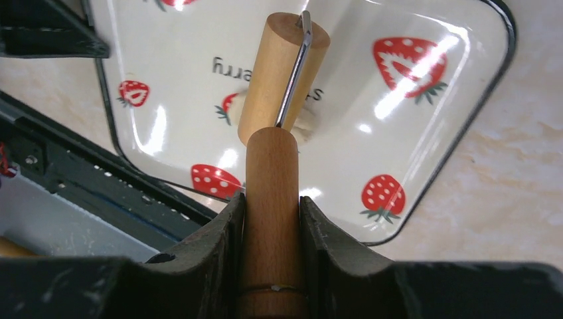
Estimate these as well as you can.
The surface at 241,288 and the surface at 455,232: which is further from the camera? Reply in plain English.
The farther one is the surface at 455,232.
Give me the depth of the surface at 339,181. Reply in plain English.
It's 31.5 cm away.
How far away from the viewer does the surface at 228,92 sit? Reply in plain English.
28.7 cm or so.
